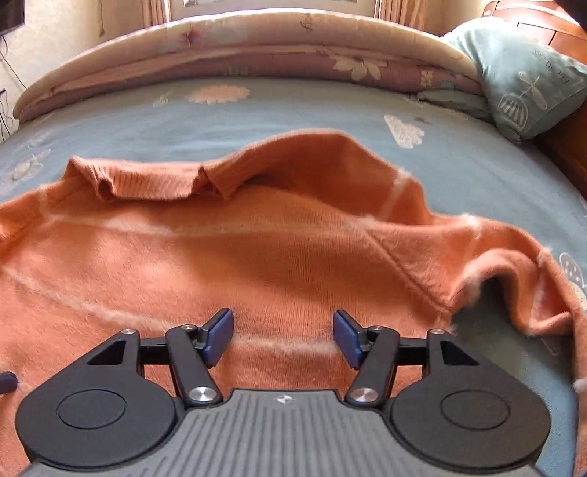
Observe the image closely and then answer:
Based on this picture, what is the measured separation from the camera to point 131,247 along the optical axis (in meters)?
0.213

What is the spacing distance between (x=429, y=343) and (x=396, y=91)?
0.774 metres

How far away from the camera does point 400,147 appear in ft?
1.160

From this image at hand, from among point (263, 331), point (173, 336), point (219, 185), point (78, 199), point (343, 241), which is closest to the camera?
point (173, 336)

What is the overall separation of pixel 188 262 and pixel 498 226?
28.7 cm

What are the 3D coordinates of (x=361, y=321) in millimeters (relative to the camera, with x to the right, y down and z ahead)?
(49, 43, 164)

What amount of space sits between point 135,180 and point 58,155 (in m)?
0.328

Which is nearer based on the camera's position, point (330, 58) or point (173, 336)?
point (173, 336)

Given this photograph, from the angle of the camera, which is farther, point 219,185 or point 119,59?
point 119,59

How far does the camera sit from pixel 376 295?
173 mm

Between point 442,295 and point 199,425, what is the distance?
6.59 inches

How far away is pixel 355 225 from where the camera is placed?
0.643ft

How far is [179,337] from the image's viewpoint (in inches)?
3.35

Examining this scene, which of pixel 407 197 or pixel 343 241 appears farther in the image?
pixel 407 197

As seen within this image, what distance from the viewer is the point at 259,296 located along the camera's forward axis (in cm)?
18.0

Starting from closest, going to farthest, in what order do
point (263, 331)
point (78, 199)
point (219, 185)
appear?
point (263, 331) → point (219, 185) → point (78, 199)

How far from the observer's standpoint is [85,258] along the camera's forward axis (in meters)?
0.204

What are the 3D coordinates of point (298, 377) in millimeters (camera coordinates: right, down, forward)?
(8, 70, 144)

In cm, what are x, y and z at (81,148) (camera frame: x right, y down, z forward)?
(-37.3, -19.3, 37.6)

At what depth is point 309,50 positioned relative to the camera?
58.9cm

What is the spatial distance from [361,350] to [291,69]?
2.481 ft

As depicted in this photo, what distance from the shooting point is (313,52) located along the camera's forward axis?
0.591 metres

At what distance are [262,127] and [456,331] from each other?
1.193ft
